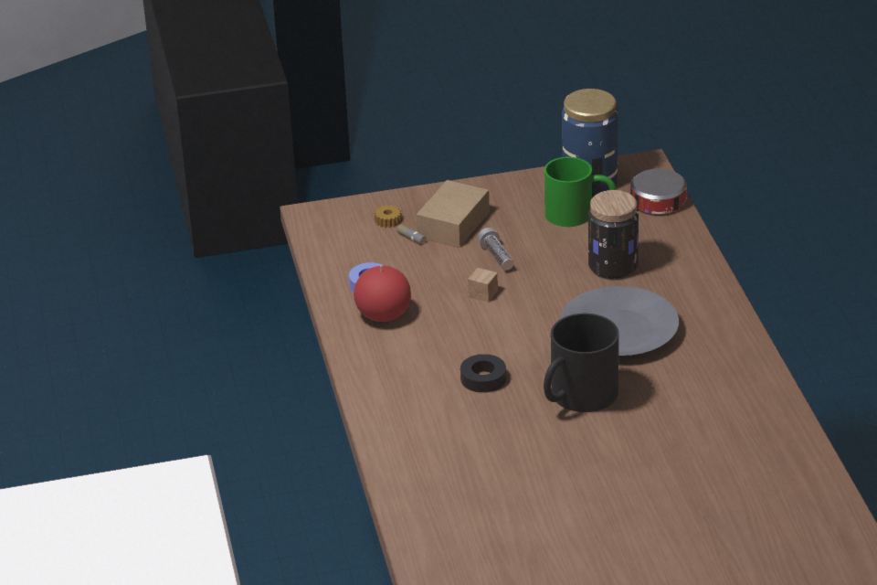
Order the gear at <387, 216> and pixel <116, 357> by distance to the camera: which is closest? Answer in JSON.
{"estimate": "gear at <387, 216>"}

Compute the depth of the jar at <592, 132> in camera coordinates. Report lengths in m. Answer in JSON.
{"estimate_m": 3.59}

How far into the scene is the mug at <583, 363>, counting from the camera, in m? Answer in JSON.
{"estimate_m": 3.17}

How far away does the bolt at <495, 247> sit from the point where this was shot, in m? Answer in JSON.
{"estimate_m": 3.51}

Which is more close to camera, pixel <666, 188> or pixel <704, 145>? Answer in JSON.
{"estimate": "pixel <666, 188>"}

